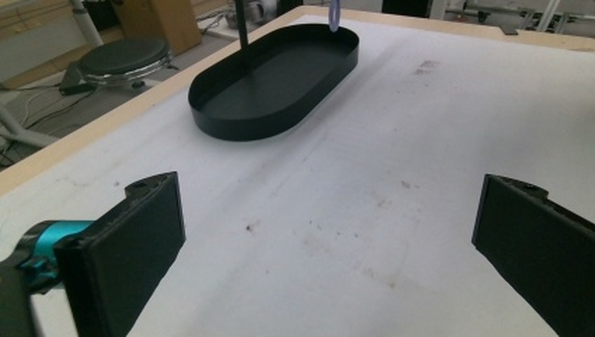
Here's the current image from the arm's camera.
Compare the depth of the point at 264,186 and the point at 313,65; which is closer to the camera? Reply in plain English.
The point at 264,186.
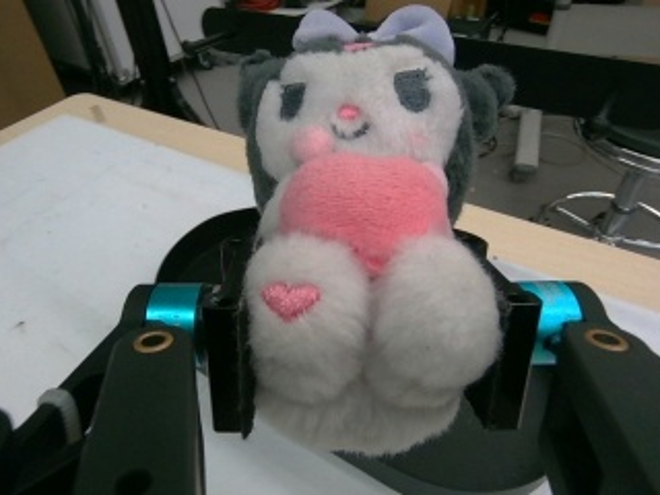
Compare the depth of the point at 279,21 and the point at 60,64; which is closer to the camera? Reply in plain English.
The point at 279,21.
